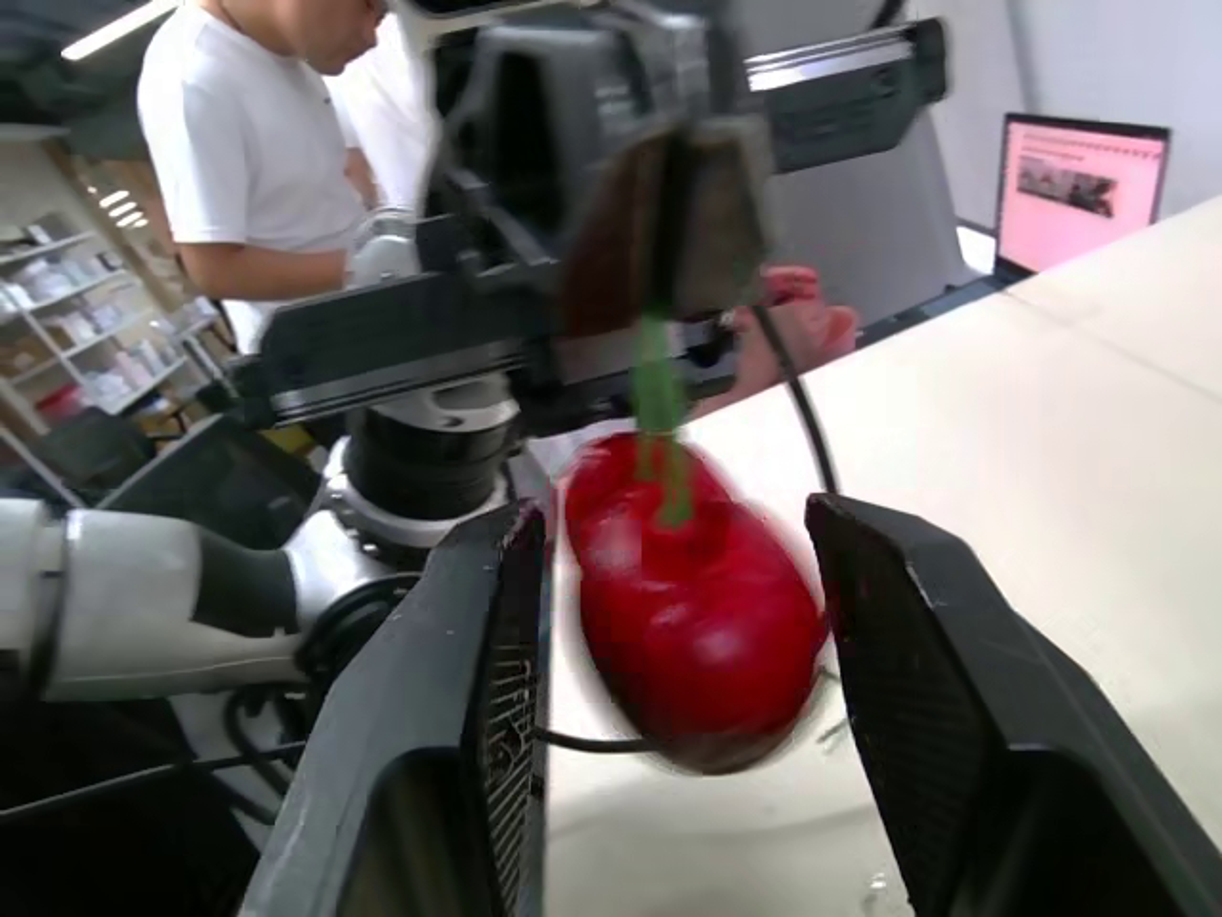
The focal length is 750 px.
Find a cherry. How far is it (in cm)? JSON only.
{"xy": [692, 608], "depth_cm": 7.9}
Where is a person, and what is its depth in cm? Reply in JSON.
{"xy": [251, 172], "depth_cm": 93.2}
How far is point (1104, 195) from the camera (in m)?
0.818
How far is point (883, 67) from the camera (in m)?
0.112
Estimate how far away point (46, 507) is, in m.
0.256
